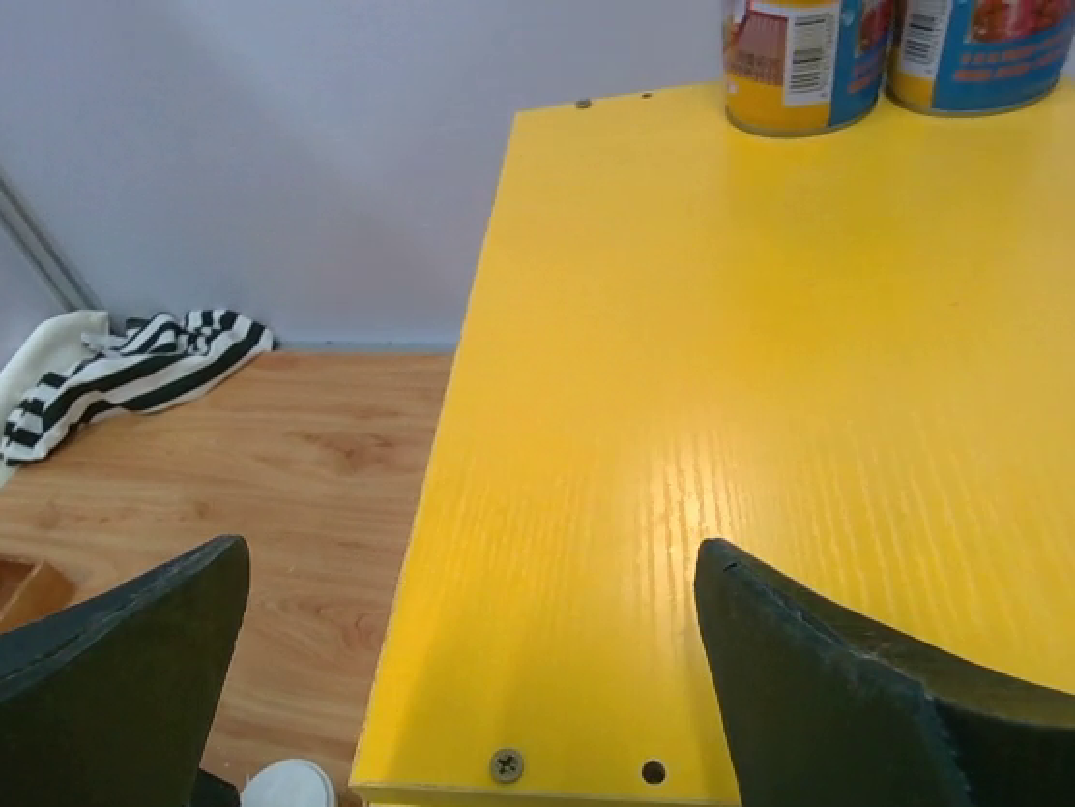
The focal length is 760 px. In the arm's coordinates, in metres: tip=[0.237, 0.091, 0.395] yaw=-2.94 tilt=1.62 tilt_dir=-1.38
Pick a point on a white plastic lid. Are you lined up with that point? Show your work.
White plastic lid: at (289, 804)
Spot straight below the gripper: (512, 664)
Error right in the image ≈ -0.194 m
Error up in the image ≈ 0.071 m (measured parallel to the ground, though from here the point appears below the landing spot)
Image right, in the arm's axes = (cos(yaw), sin(yaw)) = (cos(-2.94), sin(-2.94)) = (-0.980, -0.200)
Image up, in the arm's axes = (-sin(yaw), cos(yaw)) = (0.200, -0.980)
Move = error right × image right + error up × image up = -0.194 × (-0.980, -0.200) + 0.071 × (0.200, -0.980) = (0.204, -0.031) m
New position = tip + move = (0.237, 0.091) + (0.204, -0.031) = (0.441, 0.060) m
Distance to move = √(0.204² + (-0.031)²) = 0.206 m
Lined up (within 0.02 m)? 0.206 ≥ 0.02, so no
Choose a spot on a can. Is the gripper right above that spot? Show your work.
Can: at (963, 57)
Spot straight below the gripper: (512, 664)
Error right in the image ≈ 0.184 m
Error up in the image ≈ 0.219 m
Image right, in the arm's axes = (cos(yaw), sin(yaw)) = (cos(-2.94), sin(-2.94)) = (-0.980, -0.200)
Image up, in the arm's axes = (-sin(yaw), cos(yaw)) = (0.200, -0.980)
Move = error right × image right + error up × image up = 0.184 × (-0.980, -0.200) + 0.219 × (0.200, -0.980) = (-0.137, -0.251) m
New position = tip + move = (0.237, 0.091) + (-0.137, -0.251) = (0.100, -0.160) m
Distance to move = √((-0.137)² + (-0.251)²) = 0.286 m
Lined up (within 0.02 m)? 0.286 ≥ 0.02, so no
